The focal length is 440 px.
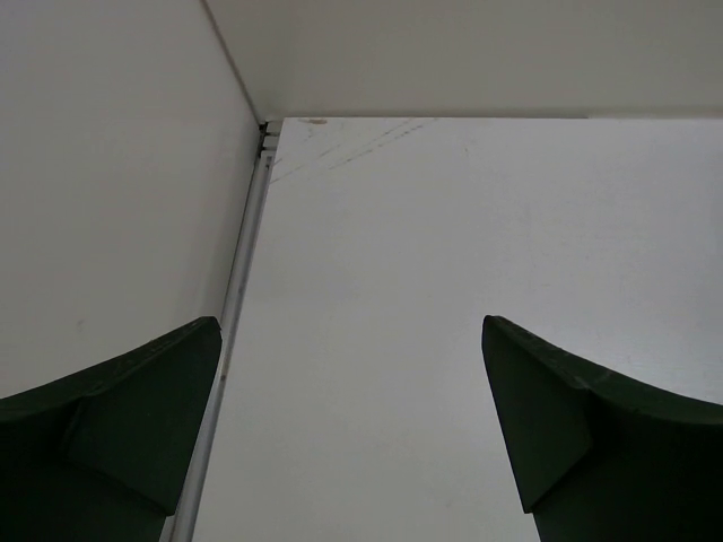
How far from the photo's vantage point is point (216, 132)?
600 mm

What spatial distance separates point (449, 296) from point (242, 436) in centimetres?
30.7

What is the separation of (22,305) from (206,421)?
277mm

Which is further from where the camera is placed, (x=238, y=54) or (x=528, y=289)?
(x=238, y=54)

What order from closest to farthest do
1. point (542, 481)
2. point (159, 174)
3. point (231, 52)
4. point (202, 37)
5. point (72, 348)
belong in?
point (542, 481) < point (72, 348) < point (159, 174) < point (202, 37) < point (231, 52)

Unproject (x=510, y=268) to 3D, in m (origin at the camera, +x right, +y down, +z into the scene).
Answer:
(0.189, -0.012, 0.575)

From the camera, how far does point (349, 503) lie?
1.600ft

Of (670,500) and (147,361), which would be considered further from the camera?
(147,361)

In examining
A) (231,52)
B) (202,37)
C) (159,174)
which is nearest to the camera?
(159,174)

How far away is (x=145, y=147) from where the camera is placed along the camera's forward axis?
0.451 m

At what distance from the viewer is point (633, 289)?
548mm

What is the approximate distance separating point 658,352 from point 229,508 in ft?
1.732

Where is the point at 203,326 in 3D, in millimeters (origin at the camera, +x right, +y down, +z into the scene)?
(-49, 15, 135)

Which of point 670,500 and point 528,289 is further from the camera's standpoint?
point 528,289

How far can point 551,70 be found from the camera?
1.951 ft

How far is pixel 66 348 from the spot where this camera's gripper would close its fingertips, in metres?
0.328

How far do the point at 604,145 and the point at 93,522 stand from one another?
0.724m

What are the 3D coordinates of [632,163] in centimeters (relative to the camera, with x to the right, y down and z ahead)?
(37.8, -16.2, 61.9)

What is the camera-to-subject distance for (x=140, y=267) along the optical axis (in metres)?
0.456

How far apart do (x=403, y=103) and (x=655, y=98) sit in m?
0.358

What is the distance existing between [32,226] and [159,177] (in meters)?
0.171

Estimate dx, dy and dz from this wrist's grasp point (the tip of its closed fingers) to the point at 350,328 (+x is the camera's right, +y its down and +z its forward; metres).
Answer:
(-0.012, 0.049, 0.417)

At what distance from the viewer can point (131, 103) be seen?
0.425 m

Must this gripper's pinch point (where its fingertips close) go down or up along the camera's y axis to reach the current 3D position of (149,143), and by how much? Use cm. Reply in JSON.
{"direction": "up", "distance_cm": 15.6}

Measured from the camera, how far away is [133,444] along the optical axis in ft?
0.308

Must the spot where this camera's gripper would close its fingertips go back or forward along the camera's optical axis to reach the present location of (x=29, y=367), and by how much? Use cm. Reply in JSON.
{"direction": "forward", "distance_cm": 18.2}

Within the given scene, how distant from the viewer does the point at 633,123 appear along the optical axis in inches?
25.45
